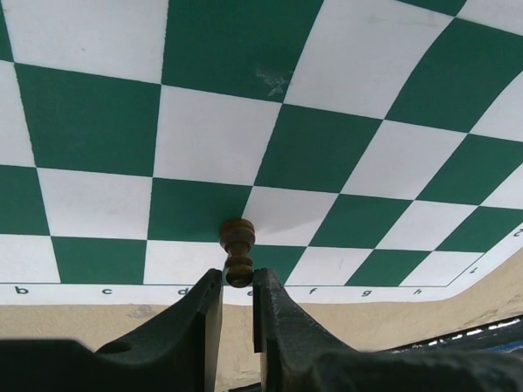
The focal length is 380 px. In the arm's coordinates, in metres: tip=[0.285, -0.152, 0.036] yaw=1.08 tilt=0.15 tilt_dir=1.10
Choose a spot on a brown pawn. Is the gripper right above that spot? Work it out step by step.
Brown pawn: at (237, 229)
Spot straight below the gripper: (243, 276)
Offset right in the picture: about 0.000 m
Offset up in the picture: about 0.007 m
Picture right, in the arm's axes = (cos(yaw), sin(yaw)) = (cos(1.08), sin(1.08)) = (0.471, 0.882)
Picture up, in the arm's axes = (-sin(yaw), cos(yaw)) = (-0.882, 0.471)
Move = offset right * picture right + offset up * picture up = 0.000 * (0.471, 0.882) + 0.007 * (-0.882, 0.471) = (-0.006, 0.003) m
New position = tip + move = (0.285, -0.152) + (-0.006, 0.003) = (0.279, -0.149) m
Length of the move = sqrt((-0.006)^2 + 0.003^2) = 0.007 m
Lined up (within 0.02 m)? 0.007 < 0.02, so yes
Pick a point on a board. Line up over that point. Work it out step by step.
Board: at (400, 128)
Spot straight below the gripper: (243, 276)
Offset right in the picture: about 0.059 m
Offset up in the picture: about 0.049 m
Picture right, in the arm's axes = (cos(yaw), sin(yaw)) = (cos(1.08), sin(1.08)) = (0.471, 0.882)
Picture up, in the arm's axes = (-sin(yaw), cos(yaw)) = (-0.882, 0.471)
Move = offset right * picture right + offset up * picture up = 0.059 * (0.471, 0.882) + 0.049 * (-0.882, 0.471) = (-0.015, 0.075) m
New position = tip + move = (0.285, -0.152) + (-0.015, 0.075) = (0.270, -0.077) m
Length of the move = sqrt((-0.015)^2 + 0.075^2) = 0.076 m
Lined up before the move (within 0.02 m)? 0.076 >= 0.02, so no
